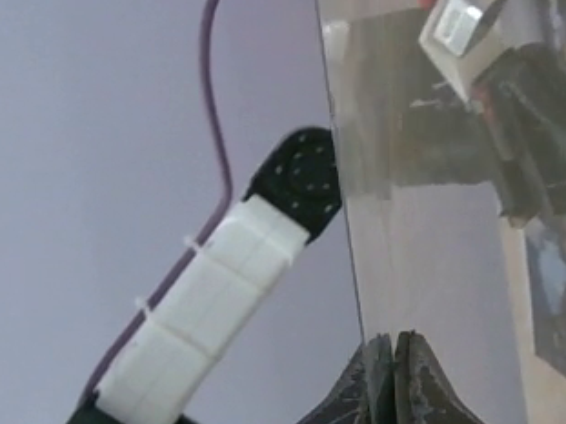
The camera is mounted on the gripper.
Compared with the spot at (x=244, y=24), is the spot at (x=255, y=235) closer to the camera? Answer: Yes
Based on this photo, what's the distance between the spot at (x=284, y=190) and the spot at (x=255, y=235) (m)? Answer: 0.035 m
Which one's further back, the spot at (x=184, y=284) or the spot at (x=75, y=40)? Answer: The spot at (x=75, y=40)
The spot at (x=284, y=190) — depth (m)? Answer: 0.527 m
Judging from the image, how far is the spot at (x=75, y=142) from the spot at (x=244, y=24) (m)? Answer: 0.232 m
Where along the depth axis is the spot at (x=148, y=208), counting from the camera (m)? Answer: 0.928 m
